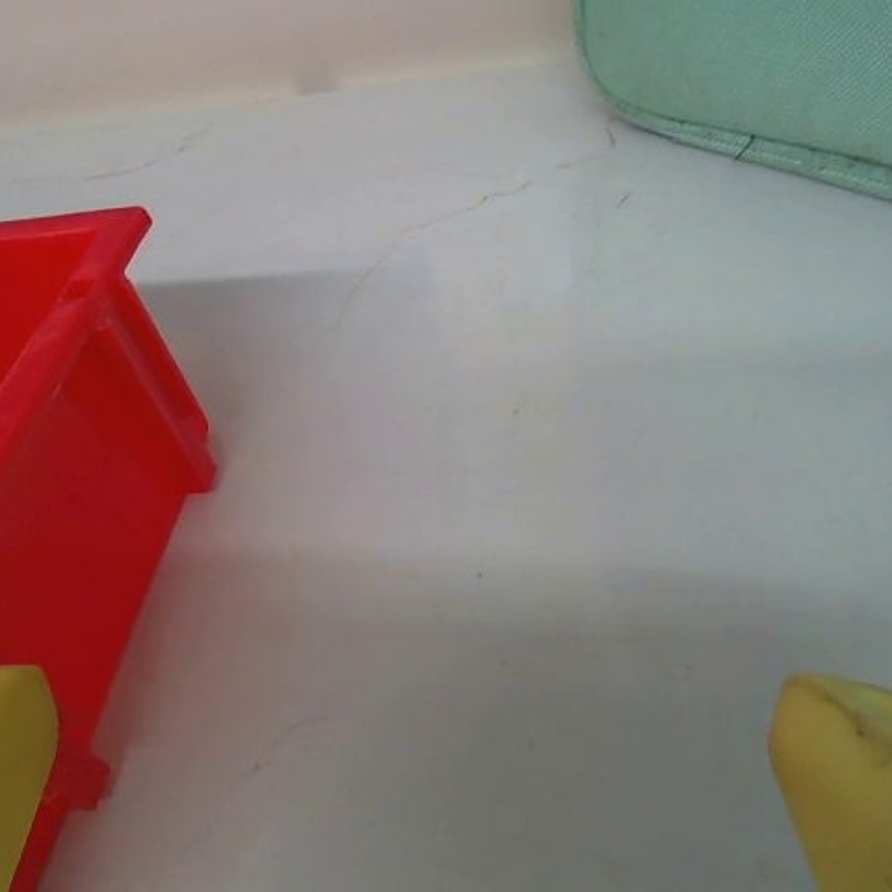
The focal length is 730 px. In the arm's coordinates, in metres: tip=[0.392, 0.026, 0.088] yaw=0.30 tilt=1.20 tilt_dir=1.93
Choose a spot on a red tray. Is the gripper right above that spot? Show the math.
Red tray: at (12, 428)
Going straight down, the gripper lands at: (472, 852)
Offset right in the image ≈ -0.079 m
Offset up in the image ≈ 0.059 m
Image right, in the arm's axes = (cos(yaw), sin(yaw)) = (cos(0.30), sin(0.30)) = (0.955, 0.296)
Image up, in the arm's axes = (-sin(yaw), cos(yaw)) = (-0.296, 0.955)
Move = offset right × image right + offset up × image up = -0.079 × (0.955, 0.296) + 0.059 × (-0.296, 0.955) = (-0.093, 0.033) m
New position = tip + move = (0.392, 0.026) + (-0.093, 0.033) = (0.299, 0.059) m
Length of the move = √((-0.093)² + 0.033²) = 0.099 m
Lined up (within 0.02 m)? 0.099 ≥ 0.02, so no
